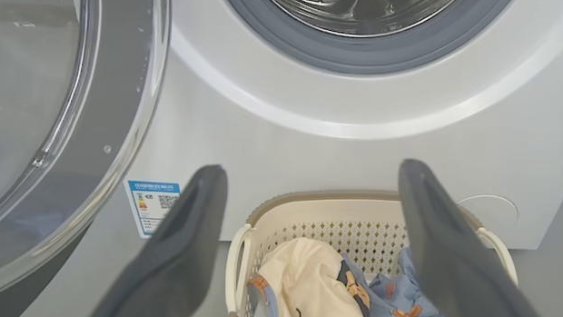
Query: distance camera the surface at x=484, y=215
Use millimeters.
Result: Approx. 587 mm
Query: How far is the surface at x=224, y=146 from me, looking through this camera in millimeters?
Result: Approx. 537 mm
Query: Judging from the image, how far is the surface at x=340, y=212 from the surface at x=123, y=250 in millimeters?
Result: Approx. 303 mm
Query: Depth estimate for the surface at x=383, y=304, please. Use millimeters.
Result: Approx. 497 mm
